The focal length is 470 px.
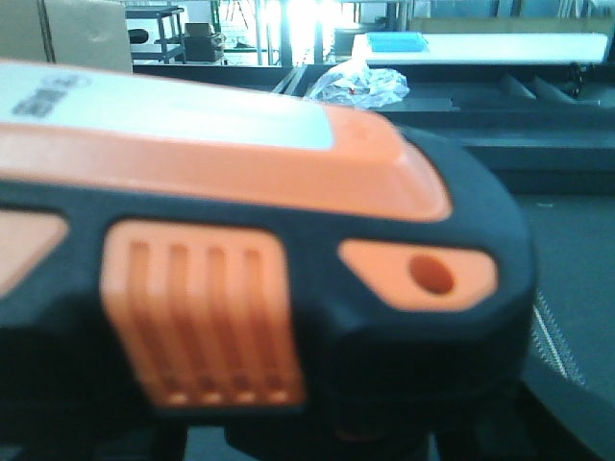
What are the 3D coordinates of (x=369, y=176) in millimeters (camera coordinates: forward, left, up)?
(66, -9, 6)

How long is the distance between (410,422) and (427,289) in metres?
0.019

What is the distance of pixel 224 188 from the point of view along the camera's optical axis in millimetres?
60

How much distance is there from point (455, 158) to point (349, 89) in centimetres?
139.1

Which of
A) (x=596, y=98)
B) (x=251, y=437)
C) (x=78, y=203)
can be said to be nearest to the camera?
(x=78, y=203)

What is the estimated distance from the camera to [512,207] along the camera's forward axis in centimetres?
6.8

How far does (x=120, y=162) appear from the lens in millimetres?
61

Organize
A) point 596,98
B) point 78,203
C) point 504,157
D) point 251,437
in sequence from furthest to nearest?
1. point 596,98
2. point 504,157
3. point 251,437
4. point 78,203

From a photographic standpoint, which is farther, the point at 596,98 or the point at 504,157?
the point at 596,98

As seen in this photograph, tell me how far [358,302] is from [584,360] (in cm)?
48.9

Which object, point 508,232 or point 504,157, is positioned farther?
point 504,157

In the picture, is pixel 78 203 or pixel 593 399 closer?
pixel 78 203

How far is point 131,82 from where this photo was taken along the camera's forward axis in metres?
0.083

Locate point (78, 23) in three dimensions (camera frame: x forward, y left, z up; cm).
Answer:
(82.6, 39.3, 33.2)

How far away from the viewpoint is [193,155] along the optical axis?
0.208 feet

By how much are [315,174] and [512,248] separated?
27 mm

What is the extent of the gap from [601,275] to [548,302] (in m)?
0.093

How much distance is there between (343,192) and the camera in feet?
0.208

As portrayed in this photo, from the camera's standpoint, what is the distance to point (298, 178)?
6.4cm

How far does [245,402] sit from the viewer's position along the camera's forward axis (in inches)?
2.44

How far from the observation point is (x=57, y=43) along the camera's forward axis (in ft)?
2.532

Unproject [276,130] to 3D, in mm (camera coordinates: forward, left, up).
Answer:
(73, 5, 13)

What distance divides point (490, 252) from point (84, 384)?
51 millimetres
